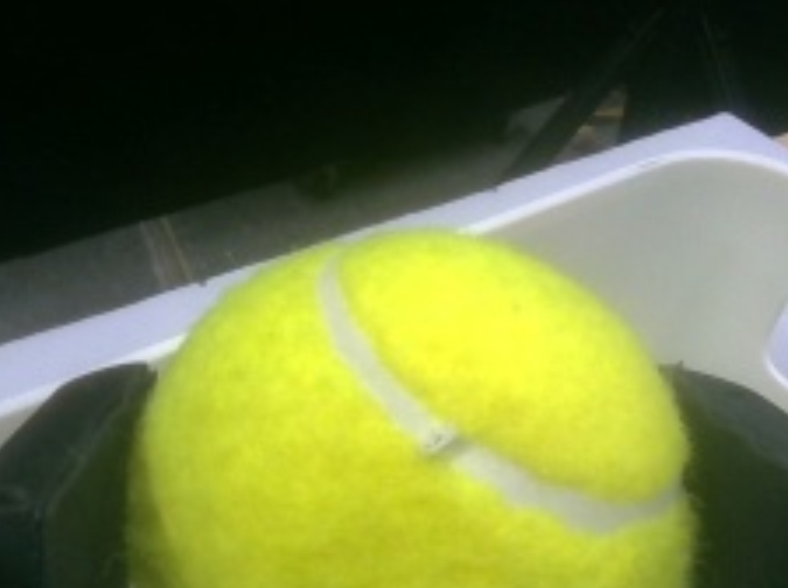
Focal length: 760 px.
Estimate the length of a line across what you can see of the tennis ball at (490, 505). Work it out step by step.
Actual size ~ 6.0 cm
Endpoints: (131, 505), (684, 505)
Size in the image = 684 - 131 = 553 px
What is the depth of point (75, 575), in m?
0.072
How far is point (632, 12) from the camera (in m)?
1.239
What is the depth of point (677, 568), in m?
0.081
